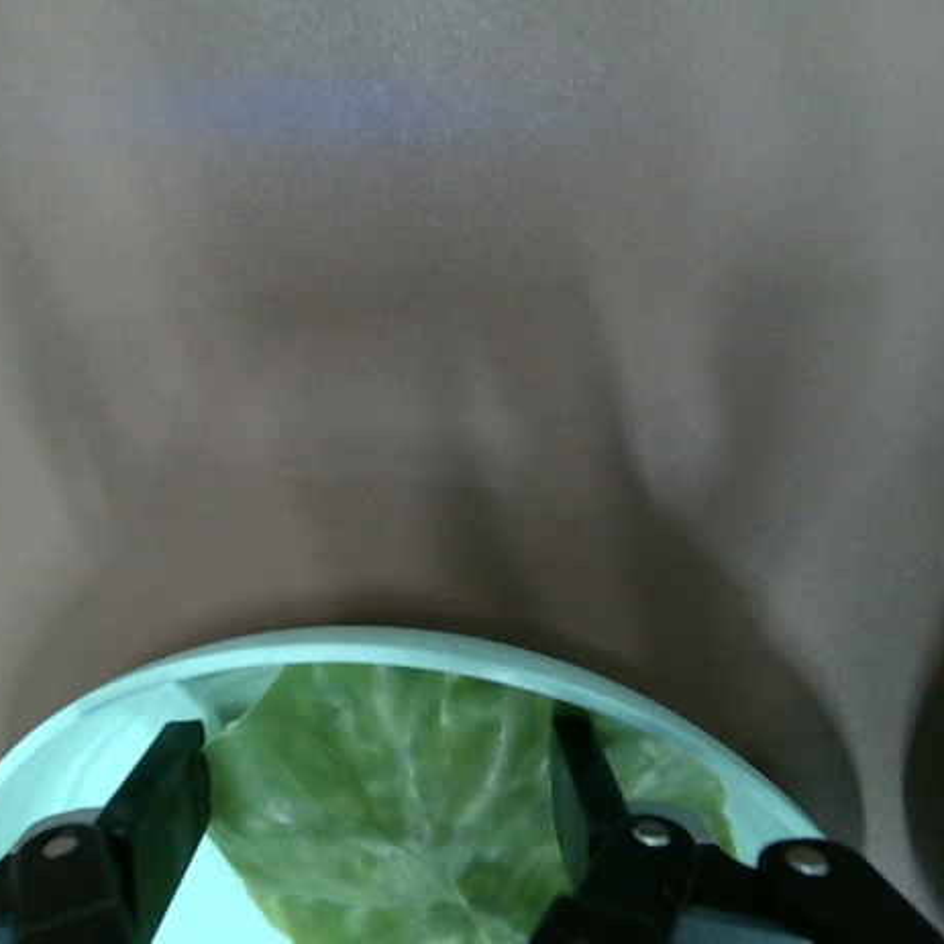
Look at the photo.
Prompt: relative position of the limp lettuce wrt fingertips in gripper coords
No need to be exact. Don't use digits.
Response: zero centimetres to the right, zero centimetres down, two centimetres back

